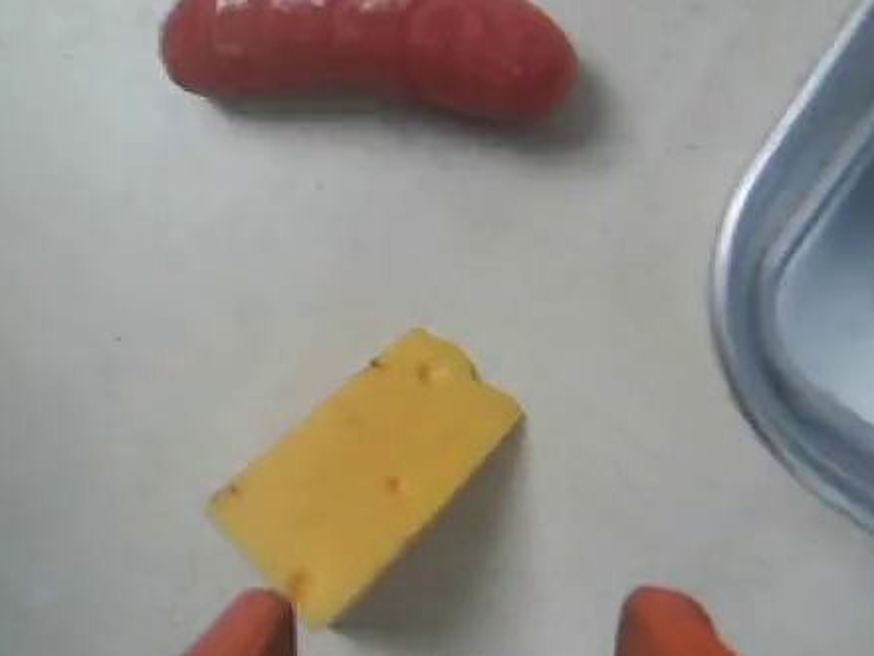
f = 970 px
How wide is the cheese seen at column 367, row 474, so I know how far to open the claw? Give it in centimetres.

3.5 centimetres

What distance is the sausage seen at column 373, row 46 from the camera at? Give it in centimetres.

20.8 centimetres

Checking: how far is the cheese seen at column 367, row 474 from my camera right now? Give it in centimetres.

20.5 centimetres

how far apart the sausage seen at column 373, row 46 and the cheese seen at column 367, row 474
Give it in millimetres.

91 millimetres

